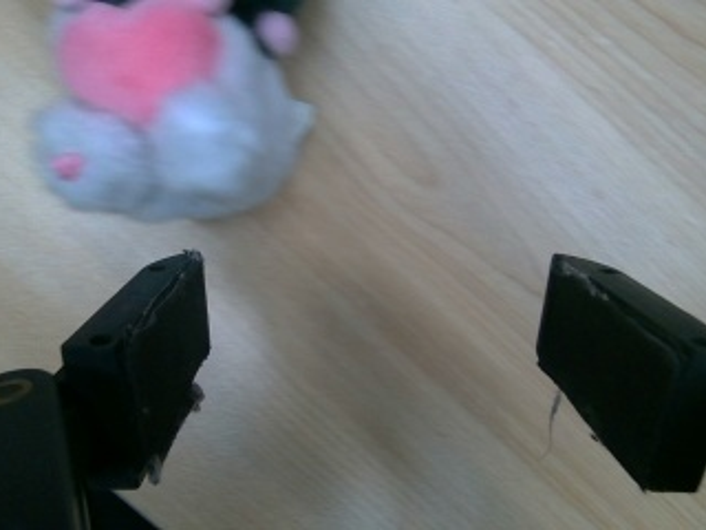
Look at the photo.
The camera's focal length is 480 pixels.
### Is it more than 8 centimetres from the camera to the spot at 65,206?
Yep

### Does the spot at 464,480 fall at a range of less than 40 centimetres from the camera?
Yep

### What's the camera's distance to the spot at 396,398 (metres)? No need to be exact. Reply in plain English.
In this image, the depth of the spot at 396,398 is roughly 0.15 metres.

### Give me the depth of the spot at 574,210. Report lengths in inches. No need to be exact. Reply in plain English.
From the lens, the spot at 574,210 is about 6 inches away.

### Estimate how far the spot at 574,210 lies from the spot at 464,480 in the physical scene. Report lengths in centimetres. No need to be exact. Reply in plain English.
The spot at 464,480 and the spot at 574,210 are 9 centimetres apart.

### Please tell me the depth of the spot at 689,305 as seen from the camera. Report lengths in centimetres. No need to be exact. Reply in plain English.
From the lens, the spot at 689,305 is about 15 centimetres away.

